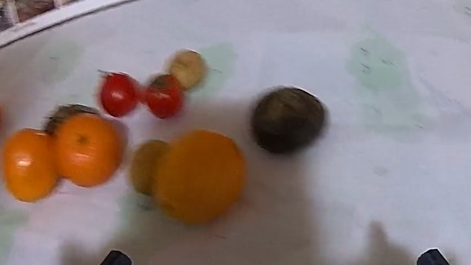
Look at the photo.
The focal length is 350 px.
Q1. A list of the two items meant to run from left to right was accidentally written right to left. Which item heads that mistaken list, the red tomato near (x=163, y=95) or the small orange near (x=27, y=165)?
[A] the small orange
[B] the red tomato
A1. B

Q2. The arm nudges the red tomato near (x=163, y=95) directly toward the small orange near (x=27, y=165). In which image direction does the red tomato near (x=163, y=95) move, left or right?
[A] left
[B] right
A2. A

